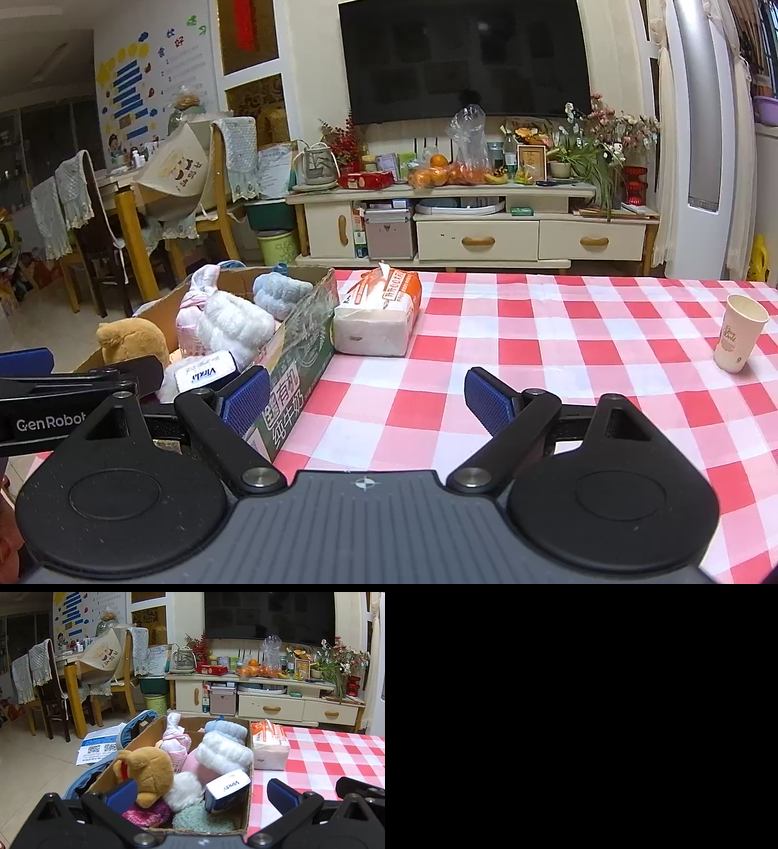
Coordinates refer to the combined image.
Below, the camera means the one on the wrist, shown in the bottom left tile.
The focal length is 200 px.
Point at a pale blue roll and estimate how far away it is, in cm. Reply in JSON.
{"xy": [226, 727], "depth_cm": 32.5}
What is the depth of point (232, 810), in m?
0.246
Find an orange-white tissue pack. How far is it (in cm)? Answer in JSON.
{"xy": [269, 745], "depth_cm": 38.5}
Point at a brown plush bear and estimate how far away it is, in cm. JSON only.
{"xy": [148, 773], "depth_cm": 21.1}
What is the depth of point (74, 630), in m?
1.834
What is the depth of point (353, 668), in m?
1.279
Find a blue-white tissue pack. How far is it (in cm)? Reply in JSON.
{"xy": [227, 789], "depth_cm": 20.8}
